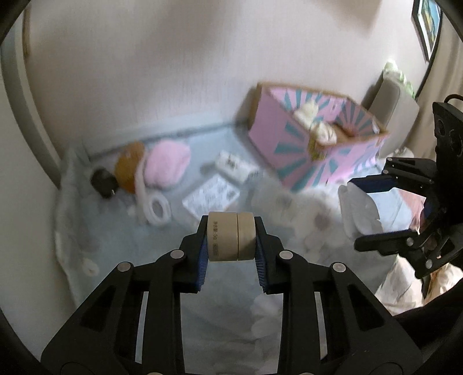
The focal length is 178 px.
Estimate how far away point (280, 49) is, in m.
0.224
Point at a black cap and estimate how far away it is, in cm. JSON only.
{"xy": [101, 180], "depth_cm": 17.5}
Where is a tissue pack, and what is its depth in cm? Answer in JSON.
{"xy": [233, 166], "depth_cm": 21.6}
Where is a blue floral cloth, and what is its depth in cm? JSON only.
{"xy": [122, 230], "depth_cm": 17.4}
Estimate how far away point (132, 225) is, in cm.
18.2
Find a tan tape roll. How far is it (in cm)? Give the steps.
Location: (232, 236)
Endpoints: (231, 211), (231, 261)
Apparent span = 261 - 211 = 50 px
Real span: about 3.1 cm
Distance from the camera = focal length * real span / apparent span = 178 * 3.1 / 50 = 11.0 cm
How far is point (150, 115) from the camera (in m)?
0.231
